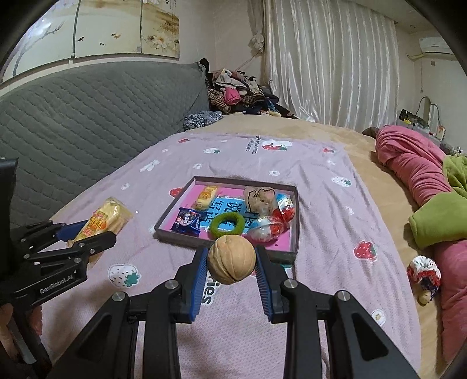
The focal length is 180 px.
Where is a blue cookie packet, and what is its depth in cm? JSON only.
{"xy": [187, 220], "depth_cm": 38.6}
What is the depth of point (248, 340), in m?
0.196
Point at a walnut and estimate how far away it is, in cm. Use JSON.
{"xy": [231, 259], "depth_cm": 10.1}
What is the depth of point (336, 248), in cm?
31.9
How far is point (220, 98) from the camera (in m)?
1.590
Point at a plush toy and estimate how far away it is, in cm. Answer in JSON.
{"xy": [260, 200], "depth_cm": 40.7}
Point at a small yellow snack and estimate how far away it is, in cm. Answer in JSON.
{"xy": [206, 197], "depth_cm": 44.8}
